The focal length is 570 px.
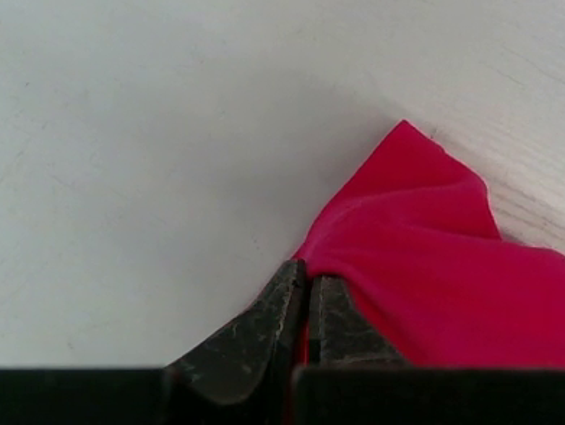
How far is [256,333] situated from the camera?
97 millimetres

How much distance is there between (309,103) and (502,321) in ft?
0.369

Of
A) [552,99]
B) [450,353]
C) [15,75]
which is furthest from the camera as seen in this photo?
[15,75]

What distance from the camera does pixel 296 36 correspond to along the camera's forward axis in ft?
0.757

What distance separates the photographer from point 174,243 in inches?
9.70

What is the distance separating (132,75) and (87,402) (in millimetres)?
227

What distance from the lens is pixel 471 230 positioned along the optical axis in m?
0.200

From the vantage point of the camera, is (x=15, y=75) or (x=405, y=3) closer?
(x=405, y=3)

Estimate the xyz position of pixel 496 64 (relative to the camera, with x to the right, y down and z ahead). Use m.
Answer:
(0.084, -0.058, 0.217)

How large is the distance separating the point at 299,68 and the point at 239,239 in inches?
2.94

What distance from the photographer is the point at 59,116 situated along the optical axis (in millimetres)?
252

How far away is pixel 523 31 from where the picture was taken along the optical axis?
0.214 metres

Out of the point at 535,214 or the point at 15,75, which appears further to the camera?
the point at 15,75

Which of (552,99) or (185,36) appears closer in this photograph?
(552,99)

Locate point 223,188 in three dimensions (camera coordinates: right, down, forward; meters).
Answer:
(-0.024, -0.010, 0.241)

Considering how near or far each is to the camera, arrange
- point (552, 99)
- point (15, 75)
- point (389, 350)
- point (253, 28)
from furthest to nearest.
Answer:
point (15, 75) → point (253, 28) → point (552, 99) → point (389, 350)

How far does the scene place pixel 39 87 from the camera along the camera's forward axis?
0.253 m

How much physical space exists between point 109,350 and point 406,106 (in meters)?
0.165

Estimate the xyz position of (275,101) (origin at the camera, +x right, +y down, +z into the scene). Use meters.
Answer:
(-0.003, -0.045, 0.234)

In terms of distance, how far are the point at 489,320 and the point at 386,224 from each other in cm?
4.8

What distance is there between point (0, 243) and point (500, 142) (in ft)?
0.719

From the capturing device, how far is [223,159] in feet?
0.787

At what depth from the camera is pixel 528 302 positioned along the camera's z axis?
188 millimetres
